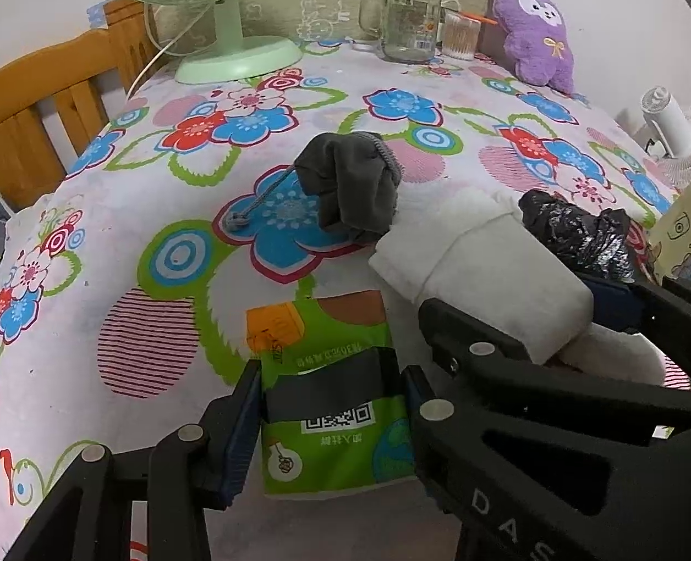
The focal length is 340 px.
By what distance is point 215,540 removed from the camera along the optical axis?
0.089m

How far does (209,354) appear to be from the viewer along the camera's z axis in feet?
0.443

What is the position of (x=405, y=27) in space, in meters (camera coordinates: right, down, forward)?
(0.080, -0.320, 0.336)

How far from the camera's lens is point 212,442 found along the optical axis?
7.2 centimetres

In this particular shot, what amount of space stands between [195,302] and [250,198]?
77 millimetres

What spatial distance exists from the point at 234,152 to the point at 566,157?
29.4 centimetres

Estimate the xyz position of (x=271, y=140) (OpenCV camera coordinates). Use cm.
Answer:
(-5.5, -10.7, 23.8)

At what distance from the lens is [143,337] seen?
13.7 centimetres

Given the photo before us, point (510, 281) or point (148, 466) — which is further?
point (510, 281)

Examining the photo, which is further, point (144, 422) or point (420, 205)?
point (420, 205)

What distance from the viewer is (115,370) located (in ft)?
0.410

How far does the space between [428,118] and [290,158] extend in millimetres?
136

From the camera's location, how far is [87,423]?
0.108 meters

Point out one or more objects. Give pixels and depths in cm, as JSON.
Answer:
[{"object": "green tissue pack", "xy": [328, 355], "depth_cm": 11.0}]

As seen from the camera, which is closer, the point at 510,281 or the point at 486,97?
the point at 510,281

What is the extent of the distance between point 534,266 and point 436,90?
289 millimetres

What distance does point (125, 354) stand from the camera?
0.429 ft

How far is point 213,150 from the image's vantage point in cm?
23.0
